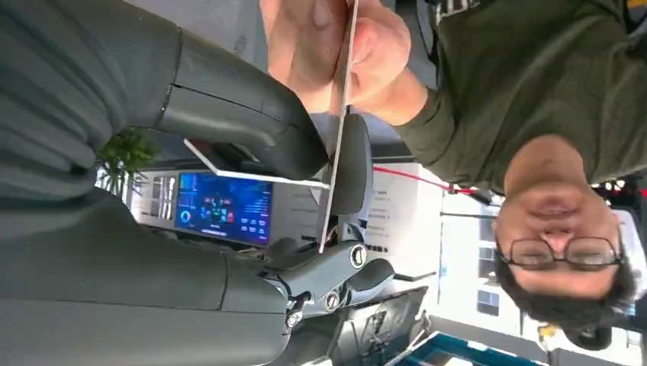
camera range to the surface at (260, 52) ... 1238 millimetres
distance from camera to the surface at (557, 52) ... 629 millimetres
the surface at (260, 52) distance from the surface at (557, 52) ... 951 millimetres
